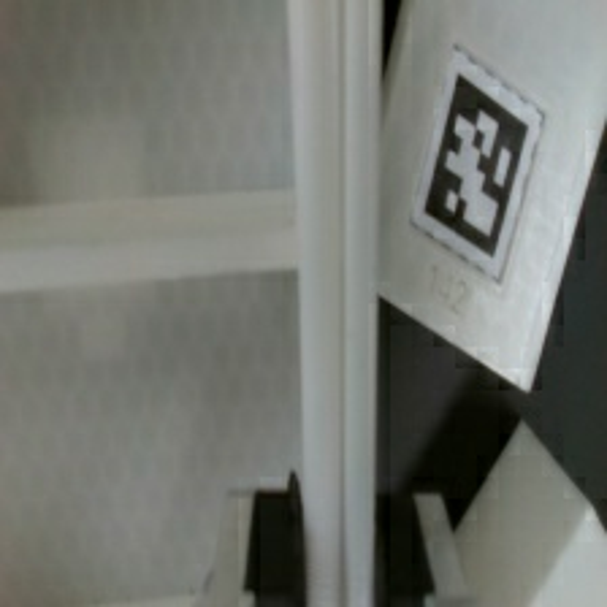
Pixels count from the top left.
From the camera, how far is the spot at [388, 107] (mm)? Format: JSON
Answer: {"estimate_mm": 112}
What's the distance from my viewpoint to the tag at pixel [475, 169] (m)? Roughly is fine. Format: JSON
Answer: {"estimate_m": 0.12}
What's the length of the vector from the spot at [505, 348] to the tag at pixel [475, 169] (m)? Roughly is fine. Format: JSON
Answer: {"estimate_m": 0.03}
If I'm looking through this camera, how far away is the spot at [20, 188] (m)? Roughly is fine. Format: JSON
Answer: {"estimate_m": 0.08}
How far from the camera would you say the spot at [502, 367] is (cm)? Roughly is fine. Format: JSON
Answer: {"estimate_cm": 12}
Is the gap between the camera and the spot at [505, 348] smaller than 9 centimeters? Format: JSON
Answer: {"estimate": false}
